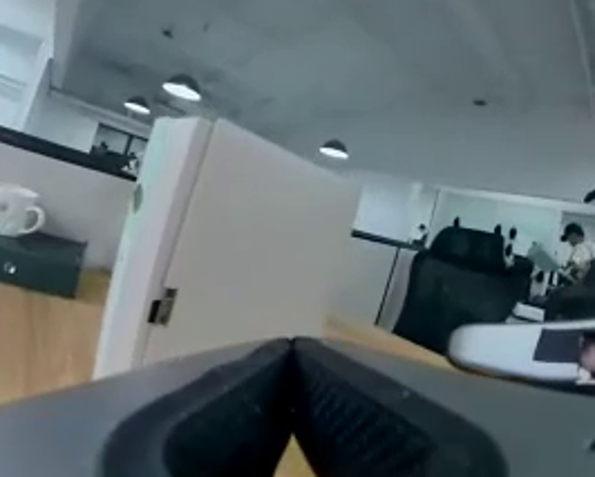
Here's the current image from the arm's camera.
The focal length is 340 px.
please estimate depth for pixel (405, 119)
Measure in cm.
Estimated at 550 centimeters.
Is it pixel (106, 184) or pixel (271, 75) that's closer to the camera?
Pixel (106, 184) is nearer the lens.
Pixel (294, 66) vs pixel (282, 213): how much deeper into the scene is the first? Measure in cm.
Around 444 centimeters deeper.
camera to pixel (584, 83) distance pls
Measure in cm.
Pixel (584, 83) sits about 327 centimeters away.
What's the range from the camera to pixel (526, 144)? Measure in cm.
Roughly 435 centimeters.
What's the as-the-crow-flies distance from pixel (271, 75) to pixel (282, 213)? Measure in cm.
About 569 centimeters, straight-line.
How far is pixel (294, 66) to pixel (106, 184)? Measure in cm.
My estimate is 481 centimeters.
